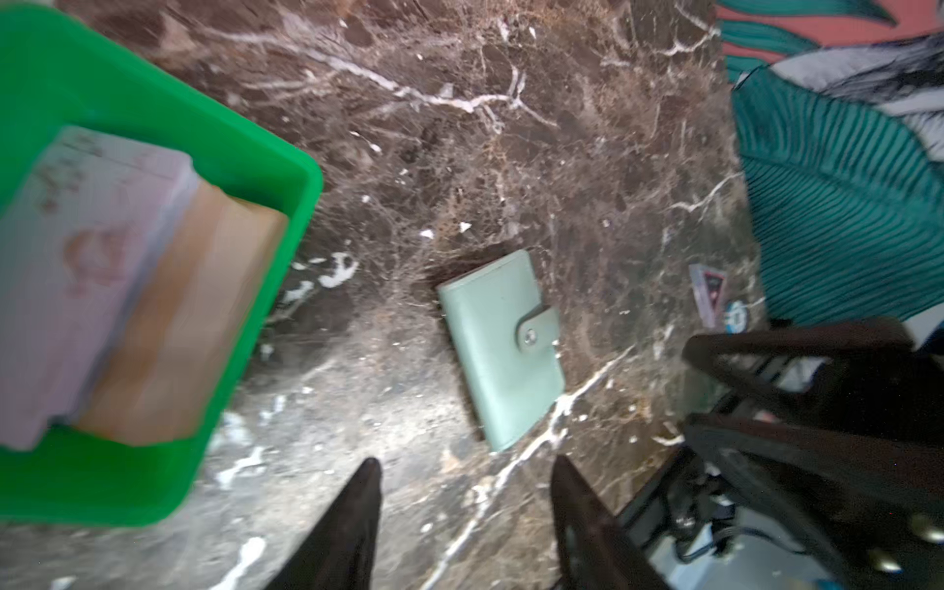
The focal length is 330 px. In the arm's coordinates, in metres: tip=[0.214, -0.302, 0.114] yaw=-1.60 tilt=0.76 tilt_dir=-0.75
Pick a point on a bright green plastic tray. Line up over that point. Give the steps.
Bright green plastic tray: at (76, 80)
Going straight down, the gripper lands at: (358, 399)
Offset right in the image: about -0.107 m
Offset up in the image: about 0.121 m
Image right, in the arm's axes = (cos(yaw), sin(yaw)) = (cos(-1.60), sin(-1.60)) = (-0.029, -1.000)
Image up, in the arm's axes = (-sin(yaw), cos(yaw)) = (1.000, -0.029)
Move = offset right * image right + offset up * image up = -0.107 * (-0.029, -1.000) + 0.121 * (1.000, -0.029) = (0.124, 0.103) m
Goal = tip + move = (0.214, -0.302) + (0.124, 0.103) = (0.338, -0.199) m
Distance to move = sqrt(0.124^2 + 0.103^2) = 0.161 m
Already lined up (within 0.02 m)? 0.161 >= 0.02, so no
